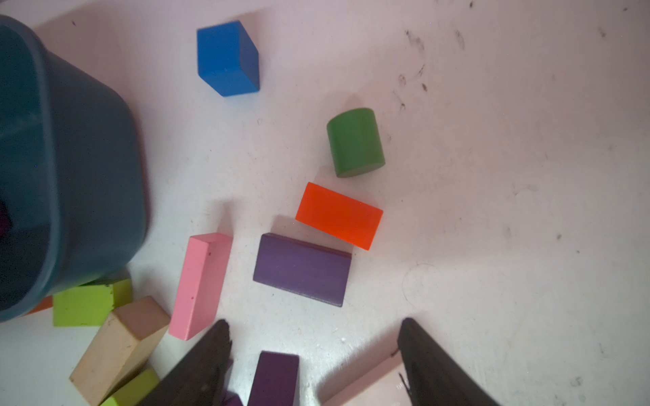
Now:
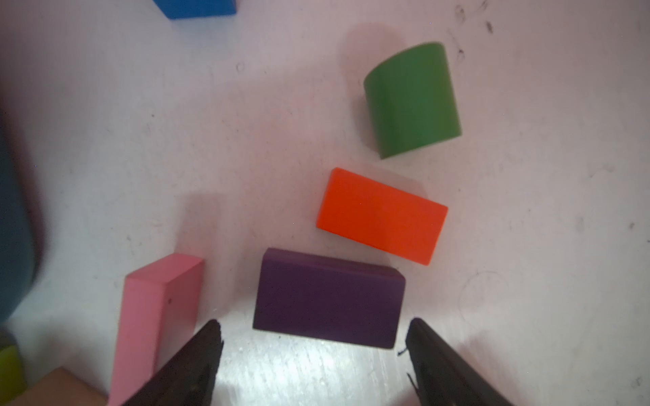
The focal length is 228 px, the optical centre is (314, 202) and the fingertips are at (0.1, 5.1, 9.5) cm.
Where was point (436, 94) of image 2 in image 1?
[363, 138]
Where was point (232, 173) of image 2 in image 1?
[251, 184]
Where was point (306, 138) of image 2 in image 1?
[296, 163]
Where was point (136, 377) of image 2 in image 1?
[187, 302]
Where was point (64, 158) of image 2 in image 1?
[165, 174]
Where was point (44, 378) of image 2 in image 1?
[141, 299]
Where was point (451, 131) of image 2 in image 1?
[378, 161]
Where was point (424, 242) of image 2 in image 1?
[366, 234]
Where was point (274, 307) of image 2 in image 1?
[266, 268]
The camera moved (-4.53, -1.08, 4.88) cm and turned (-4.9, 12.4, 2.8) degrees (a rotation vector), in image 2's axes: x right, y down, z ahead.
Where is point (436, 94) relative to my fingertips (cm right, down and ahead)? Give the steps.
In image 1: (363, 138)
Lens distortion: small
With the camera's turn undone = (363, 138) rotated by (4.9, -12.4, -2.8) degrees = (310, 117)
Disparity in x = 310 - 436 = -126 px
Pixels from centre = 310 - 314 = -4 px
Depth = (focal length · move right - pixels from centre · move ahead) / disparity = (228 · (-4.53) - (-4) · 4.88) / (-126) = (-1032.84 - (-19.52)) / (-126) = -1013.32 / (-126) = 8.0 cm
Right of the camera ≈ 4.3 cm
Down from the camera ≈ -3.6 cm
From the fingertips = (right, down, depth) - fingertips = (4.3, -3.6, 8.0) - (0.1, 5.1, 9.5) = (4.2, -8.7, -1.5) cm
Between the fingers? no
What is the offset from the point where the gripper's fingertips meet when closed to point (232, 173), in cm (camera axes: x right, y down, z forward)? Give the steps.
In image 1: (251, 184)
Lens distortion: small
With the camera's turn undone = (251, 184) rotated by (4.9, -12.4, -2.8) degrees = (191, 166)
Disparity in x = 191 - 232 = -41 px
Pixels from centre = 191 - 314 = -123 px
Depth = (focal length · move right - pixels from centre · move ahead) / disparity = (228 · (-4.53) - (-123) · 4.88) / (-41) = (-1032.84 - (-600.24)) / (-41) = -432.6 / (-41) = 10.6 cm
Right of the camera = (x - centre x) · depth / focal length = (232 - 314) · 10.6 / 228 = -3.8 cm
Down from the camera = (y - centre y) · depth / focal length = (173 - 202) · 10.6 / 228 = -1.3 cm
From the fingertips = (right, down, depth) - fingertips = (-3.8, -1.3, 10.6) - (0.1, 5.1, 9.5) = (-3.9, -6.4, 1.1) cm
Between the fingers? no
